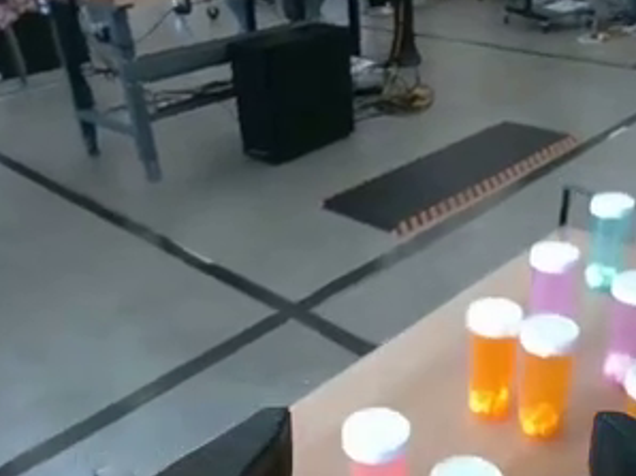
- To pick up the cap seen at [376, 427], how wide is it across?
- around 25 mm
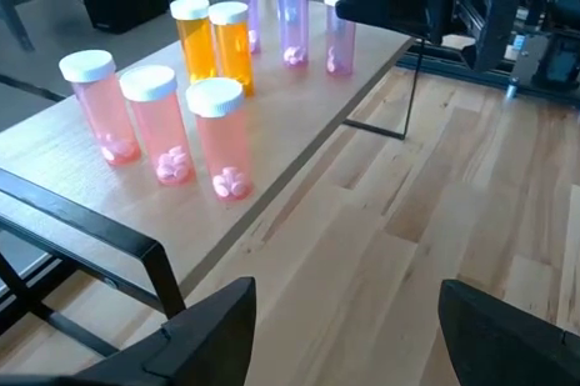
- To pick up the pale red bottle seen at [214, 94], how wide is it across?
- around 23 mm
